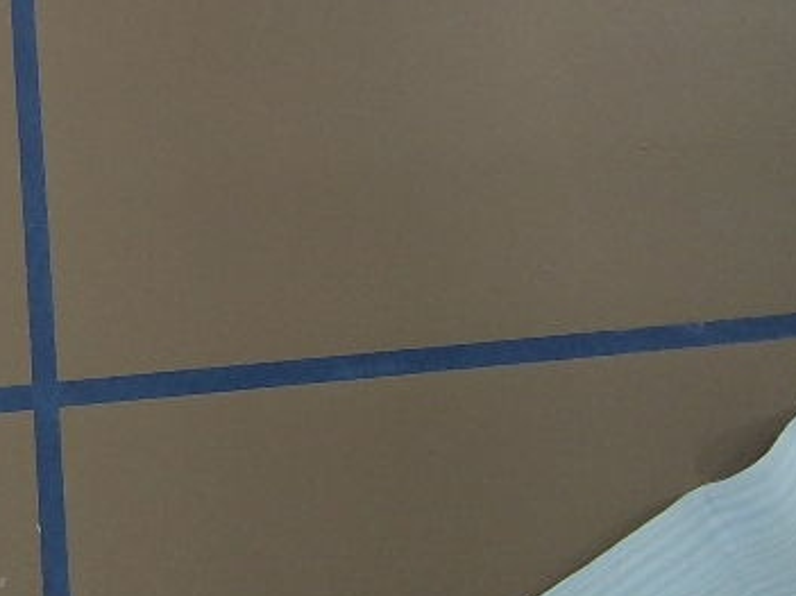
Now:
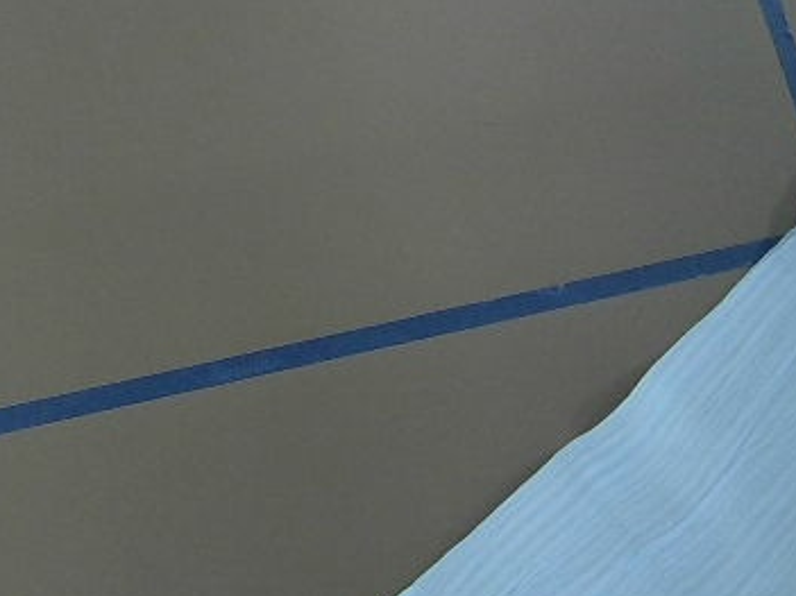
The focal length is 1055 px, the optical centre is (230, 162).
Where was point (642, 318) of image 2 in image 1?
[783, 366]
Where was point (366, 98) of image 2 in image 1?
[520, 107]
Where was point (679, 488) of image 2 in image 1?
out of view
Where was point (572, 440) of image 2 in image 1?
[699, 483]
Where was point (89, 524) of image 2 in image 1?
[197, 505]
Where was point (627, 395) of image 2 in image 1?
[759, 443]
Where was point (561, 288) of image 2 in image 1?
[702, 326]
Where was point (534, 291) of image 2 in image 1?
[674, 325]
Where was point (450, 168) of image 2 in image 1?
[599, 189]
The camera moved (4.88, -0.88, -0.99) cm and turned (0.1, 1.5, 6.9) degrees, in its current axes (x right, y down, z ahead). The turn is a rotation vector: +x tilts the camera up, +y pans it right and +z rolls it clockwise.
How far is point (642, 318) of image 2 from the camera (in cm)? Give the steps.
Same point in image 1: (783, 366)
Lens distortion: small
Without the rotation = (783, 366) rotated by (-0.1, -1.5, -6.9) degrees = (769, 300)
Shift in x = 769 - 642 = 127 px
Pixels from centre = 769 - 230 = 539 px
Depth = (focal length · move right - pixels from centre · move ahead) / shift = (1055 · 4.88 - 539 · (-0.99)) / 127 = (5148.4 - (-533.61)) / 127 = 5682.01 / 127 = 44.7 cm
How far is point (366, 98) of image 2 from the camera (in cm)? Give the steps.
Same point in image 1: (520, 107)
Lens distortion: small
Without the rotation = (520, 107) rotated by (-0.1, -1.5, -6.9) degrees = (482, 77)
Shift in x = 482 - 366 = 116 px
Pixels from centre = 482 - 230 = 252 px
Depth = (focal length · move right - pixels from centre · move ahead) / shift = (1055 · 4.88 - 252 · (-0.99)) / 116 = (5148.4 - (-249.48)) / 116 = 5397.88 / 116 = 46.5 cm
